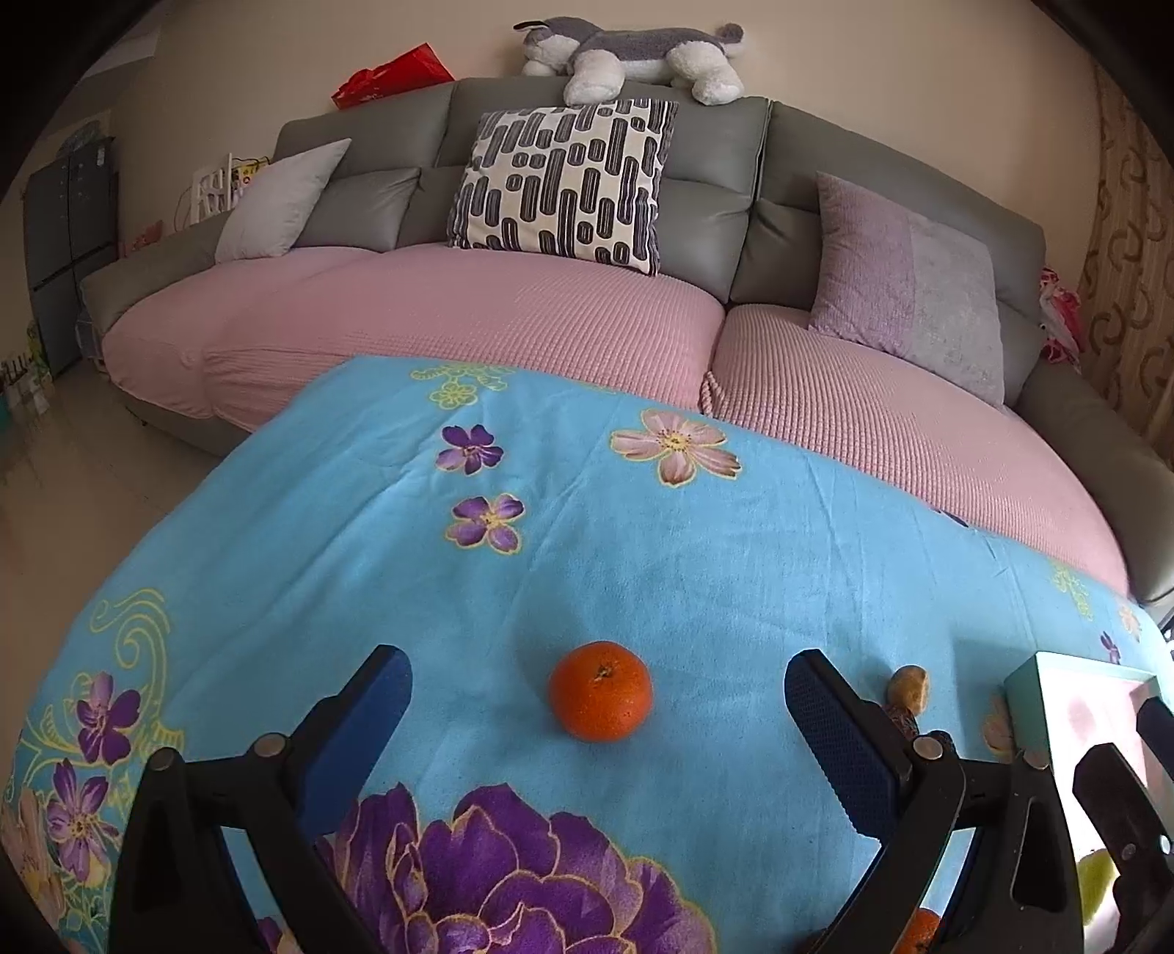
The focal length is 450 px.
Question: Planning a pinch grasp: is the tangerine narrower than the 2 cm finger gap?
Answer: No.

